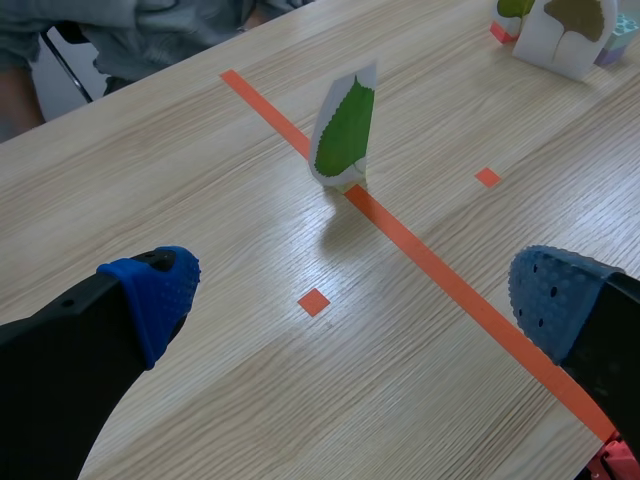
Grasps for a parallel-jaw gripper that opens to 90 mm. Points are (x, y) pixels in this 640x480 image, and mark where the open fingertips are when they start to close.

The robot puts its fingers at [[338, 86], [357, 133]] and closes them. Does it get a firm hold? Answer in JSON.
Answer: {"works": true}

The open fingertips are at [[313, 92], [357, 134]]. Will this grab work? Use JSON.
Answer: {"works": true}

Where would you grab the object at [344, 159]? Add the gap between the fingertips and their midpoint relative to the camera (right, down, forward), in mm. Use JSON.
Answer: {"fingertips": [[308, 118], [383, 90]], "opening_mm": 64, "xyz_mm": [18, -110, 300]}

